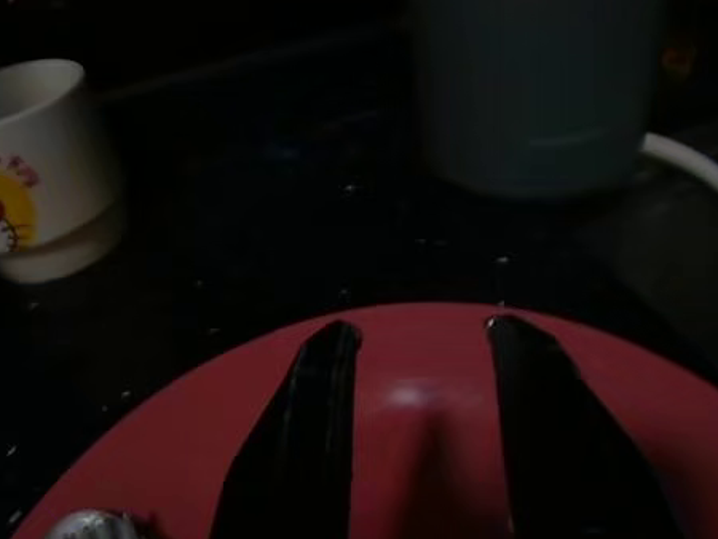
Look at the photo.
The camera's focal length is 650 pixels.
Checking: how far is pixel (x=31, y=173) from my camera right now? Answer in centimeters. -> 28.0 centimeters
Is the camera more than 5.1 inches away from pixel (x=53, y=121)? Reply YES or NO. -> YES
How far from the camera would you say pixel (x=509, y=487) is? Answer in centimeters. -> 8.6 centimeters
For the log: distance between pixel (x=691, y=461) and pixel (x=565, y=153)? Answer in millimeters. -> 161 millimeters
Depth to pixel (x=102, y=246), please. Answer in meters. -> 0.321 meters
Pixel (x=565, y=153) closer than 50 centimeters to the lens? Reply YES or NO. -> YES
